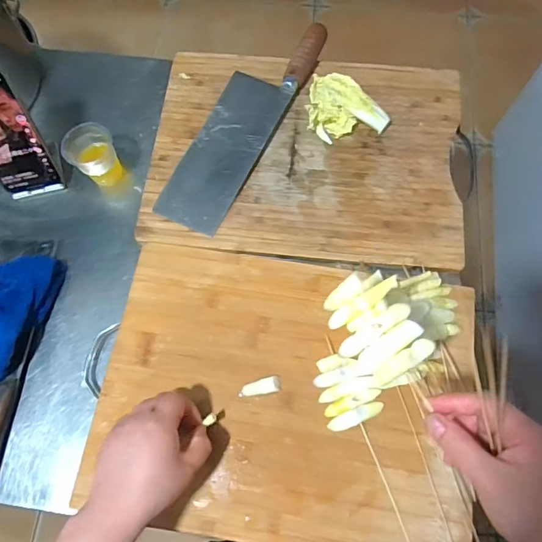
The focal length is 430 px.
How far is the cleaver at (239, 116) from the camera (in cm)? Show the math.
Opposite edges: (315, 22), (189, 228)
Physical size ≈ 31.2 cm
Size in pixels = √((315 − 189)² + (228 − 22)²) = 241 px
Depth = focal length × physical size / size in pixels = 430 × 31.2 / 241 = 55.7 cm
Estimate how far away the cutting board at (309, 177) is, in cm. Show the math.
Opposite edges: (144, 182), (462, 208)
Physical size ≈ 40.7 cm
Size in pixels = √((462 − 144)² + (208 − 182)²) = 319 px
Depth = focal length × physical size / size in pixels = 430 × 40.7 / 319 = 54.9 cm
